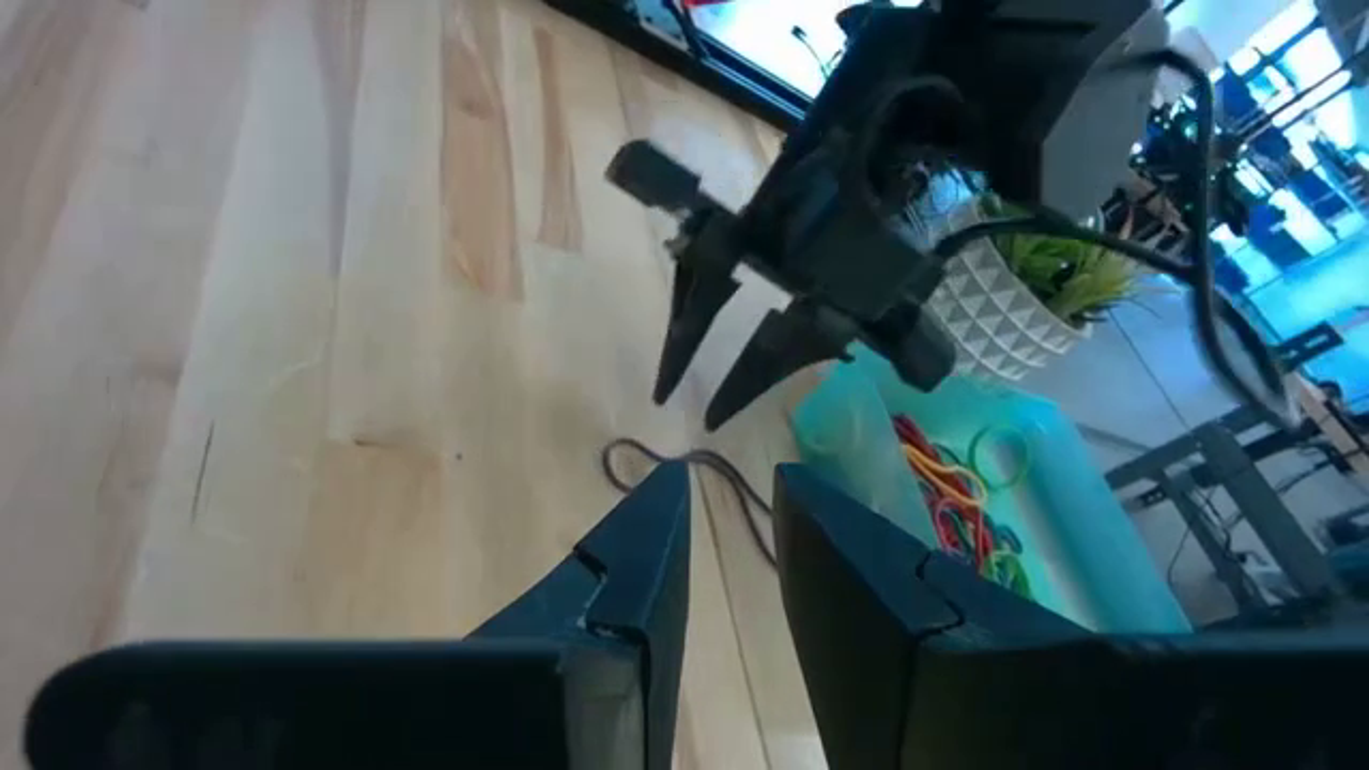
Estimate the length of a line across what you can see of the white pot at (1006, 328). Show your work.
Real size ~ 6.9 cm
Edges: (957, 368), (1026, 289)
Apparent size = sqrt((1026 - 957)**2 + (368 - 289)**2) = 105 px
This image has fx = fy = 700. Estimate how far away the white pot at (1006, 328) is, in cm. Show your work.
Depth = focal length * real size / apparent size = 700 * 6.9 / 105 = 46.0 cm
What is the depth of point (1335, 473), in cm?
269.7
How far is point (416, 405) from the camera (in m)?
0.281
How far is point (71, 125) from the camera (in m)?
0.259
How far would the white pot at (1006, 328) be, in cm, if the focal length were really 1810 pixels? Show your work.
Depth = focal length * real size / apparent size = 1810 * 6.9 / 105 = 118.9 cm
